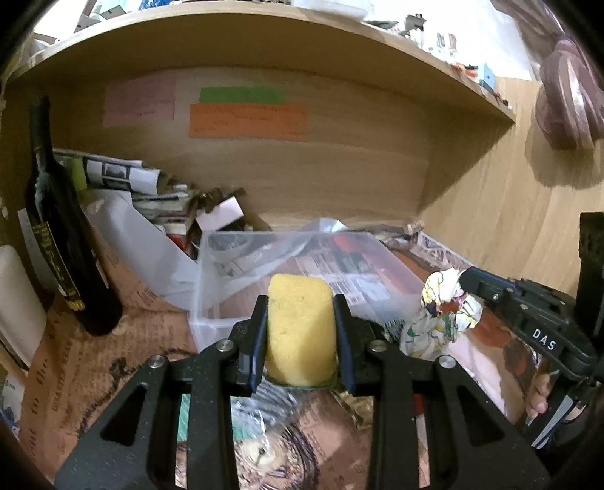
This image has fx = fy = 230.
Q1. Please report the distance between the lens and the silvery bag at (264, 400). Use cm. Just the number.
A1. 14.4

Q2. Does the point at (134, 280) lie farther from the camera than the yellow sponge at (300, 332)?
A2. Yes

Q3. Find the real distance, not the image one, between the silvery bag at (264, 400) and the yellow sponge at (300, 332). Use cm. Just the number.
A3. 9.5

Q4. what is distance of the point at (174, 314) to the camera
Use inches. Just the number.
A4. 9.9

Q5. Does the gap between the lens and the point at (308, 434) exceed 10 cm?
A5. Yes

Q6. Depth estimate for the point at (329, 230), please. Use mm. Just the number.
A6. 497

